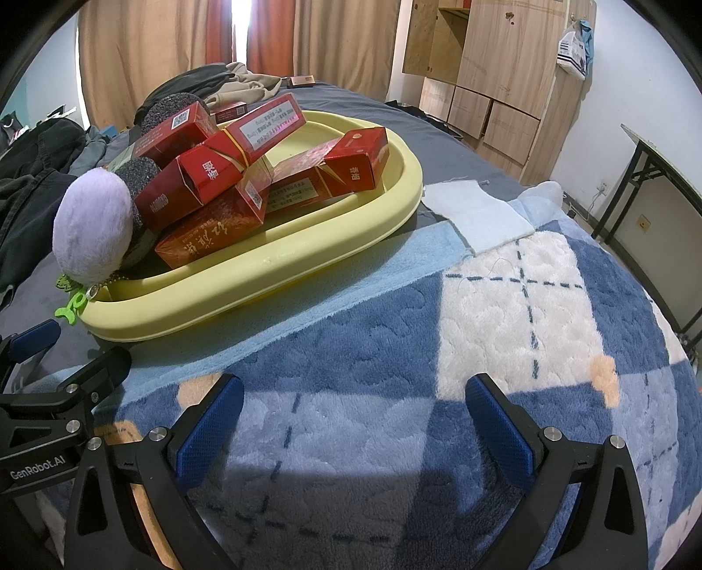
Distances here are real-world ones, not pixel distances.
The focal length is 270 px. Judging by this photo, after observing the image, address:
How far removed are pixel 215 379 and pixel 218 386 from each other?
0.059 feet

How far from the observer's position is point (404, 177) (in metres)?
0.141

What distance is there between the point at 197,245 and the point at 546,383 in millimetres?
173

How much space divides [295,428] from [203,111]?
0.194m

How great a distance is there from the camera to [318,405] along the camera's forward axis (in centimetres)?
9.9

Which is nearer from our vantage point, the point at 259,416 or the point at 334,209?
the point at 259,416

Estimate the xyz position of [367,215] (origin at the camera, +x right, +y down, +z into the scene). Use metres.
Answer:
(0.005, -0.038, 0.119)

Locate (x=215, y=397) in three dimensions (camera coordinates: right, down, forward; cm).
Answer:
(-5.1, 3.6, 8.4)

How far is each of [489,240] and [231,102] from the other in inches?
18.66

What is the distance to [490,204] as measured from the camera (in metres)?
0.179

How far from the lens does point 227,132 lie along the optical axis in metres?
0.093

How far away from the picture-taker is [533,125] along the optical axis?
41.59 inches

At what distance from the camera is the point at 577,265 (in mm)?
141

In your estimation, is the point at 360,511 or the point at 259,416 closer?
the point at 360,511

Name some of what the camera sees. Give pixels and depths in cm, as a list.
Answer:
- checked blanket [505, 307]: 12.2 cm
- yellow tray [281, 272]: 10.4 cm

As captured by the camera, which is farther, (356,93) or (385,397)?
(356,93)

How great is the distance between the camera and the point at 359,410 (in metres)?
0.098

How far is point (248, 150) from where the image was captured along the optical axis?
101mm
